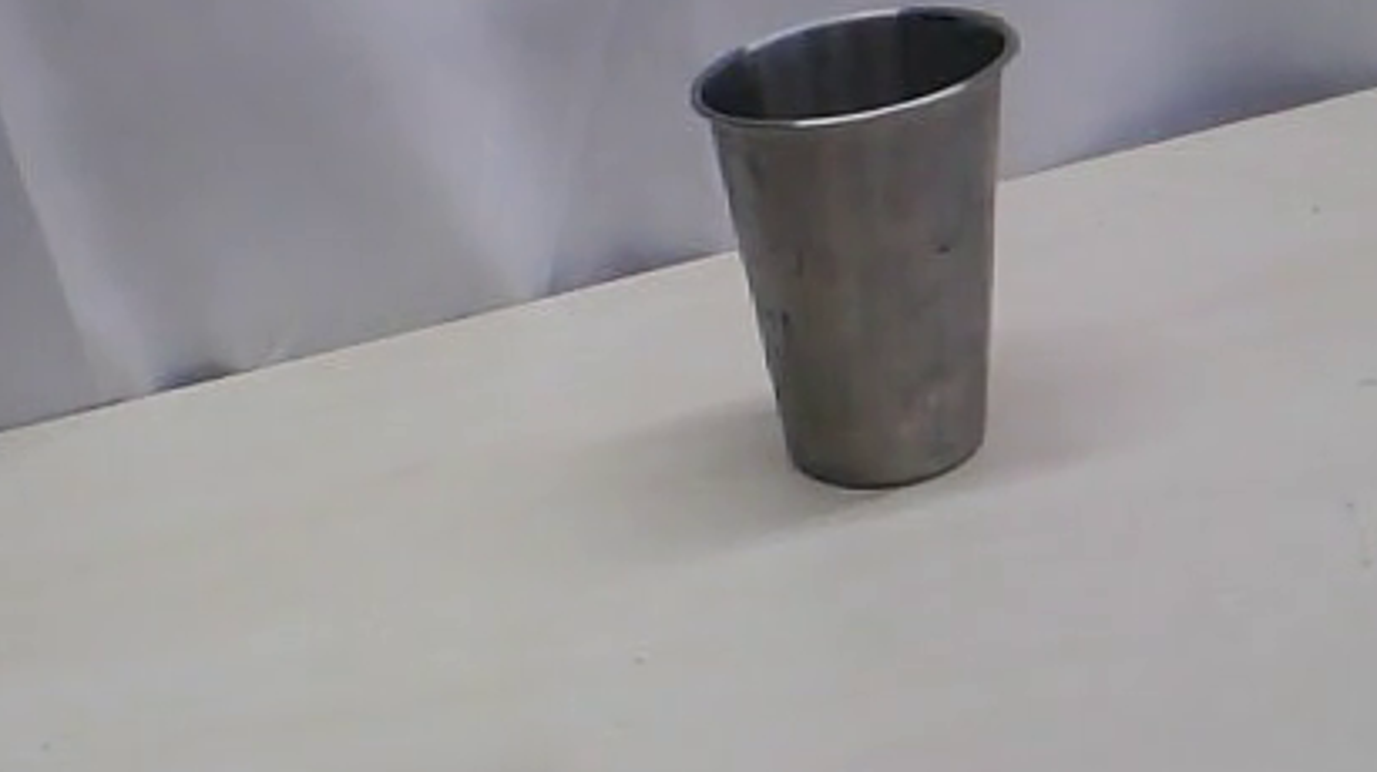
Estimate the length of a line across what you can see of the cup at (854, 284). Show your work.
Actual size ~ 14.3 cm
Endpoints: (854, 18), (854, 488)
Size in the image = 488 - 18 = 470 px
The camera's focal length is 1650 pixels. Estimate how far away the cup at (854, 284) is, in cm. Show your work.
Distance = focal length * actual size / size in the image = 1650 * 14.3 / 470 = 50.2 cm
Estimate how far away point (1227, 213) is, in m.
0.61
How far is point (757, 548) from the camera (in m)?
0.50
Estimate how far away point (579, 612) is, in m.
0.49
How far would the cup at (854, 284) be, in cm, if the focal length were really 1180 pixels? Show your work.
Distance = focal length * actual size / size in the image = 1180 * 14.3 / 470 = 35.9 cm
